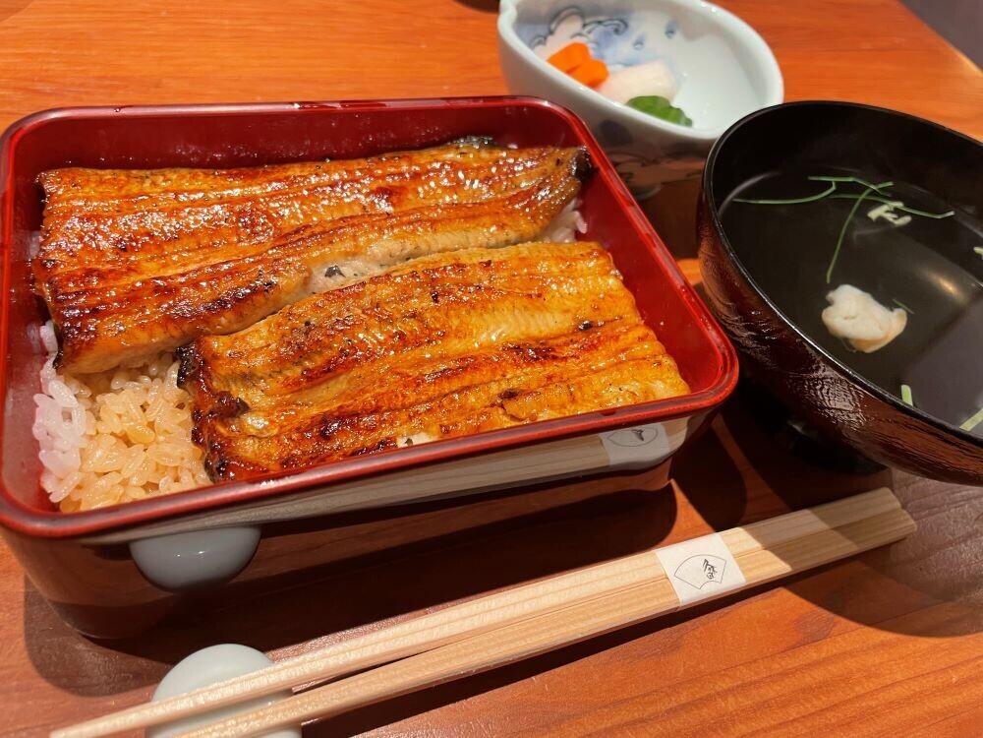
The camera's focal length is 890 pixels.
the depth at the surface at <523, 110>?
A) 27.3 centimetres
B) 58.9 centimetres
Answer:
A)
the depth at the grilled eel fillet at <268, 235>?
A) 13.3 centimetres
B) 7.2 centimetres
C) 24.4 centimetres
Answer:
C)
the depth at the white fish piece in soup at <862, 319>?
A) 52.0 centimetres
B) 24.9 centimetres
C) 11.9 centimetres
Answer:
B)
